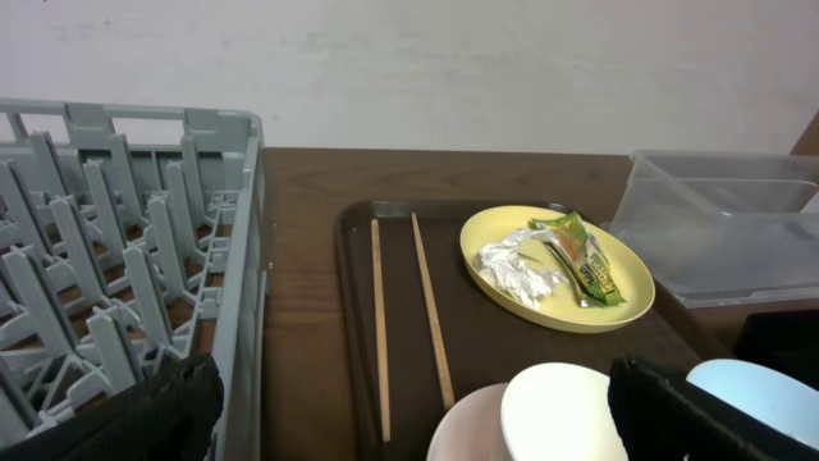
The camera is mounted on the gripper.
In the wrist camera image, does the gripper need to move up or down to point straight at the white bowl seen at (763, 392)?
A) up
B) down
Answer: B) down
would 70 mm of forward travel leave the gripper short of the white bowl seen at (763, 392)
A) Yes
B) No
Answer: A) Yes
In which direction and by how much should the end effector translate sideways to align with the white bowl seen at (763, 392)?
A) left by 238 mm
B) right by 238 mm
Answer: B) right by 238 mm
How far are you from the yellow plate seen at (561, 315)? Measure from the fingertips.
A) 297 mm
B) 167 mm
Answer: A) 297 mm
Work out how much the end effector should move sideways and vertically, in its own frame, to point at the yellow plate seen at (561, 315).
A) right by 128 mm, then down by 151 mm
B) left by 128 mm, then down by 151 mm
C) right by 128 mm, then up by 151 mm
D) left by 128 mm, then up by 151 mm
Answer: A) right by 128 mm, then down by 151 mm
